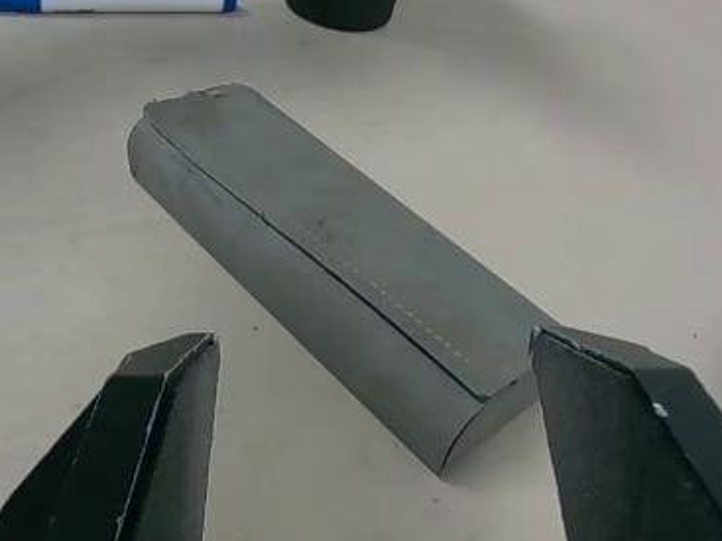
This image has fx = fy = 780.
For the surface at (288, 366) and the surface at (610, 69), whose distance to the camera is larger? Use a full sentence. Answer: Between the surface at (288, 366) and the surface at (610, 69), the more distant from the lens is the surface at (610, 69).
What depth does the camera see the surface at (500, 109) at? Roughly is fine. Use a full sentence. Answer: Seen from the camera, the surface at (500, 109) lies at a depth of 38 cm.
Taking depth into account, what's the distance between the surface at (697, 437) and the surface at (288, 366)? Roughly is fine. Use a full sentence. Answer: The direct distance between the surface at (697, 437) and the surface at (288, 366) works out to 16 cm.
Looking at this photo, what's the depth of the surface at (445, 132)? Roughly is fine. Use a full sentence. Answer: In this image, the depth of the surface at (445, 132) is roughly 35 cm.
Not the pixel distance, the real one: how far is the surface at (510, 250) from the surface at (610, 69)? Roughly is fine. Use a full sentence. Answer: Going straight from the surface at (510, 250) to the surface at (610, 69) covers 20 cm.
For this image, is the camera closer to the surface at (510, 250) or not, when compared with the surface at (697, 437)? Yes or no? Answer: No.
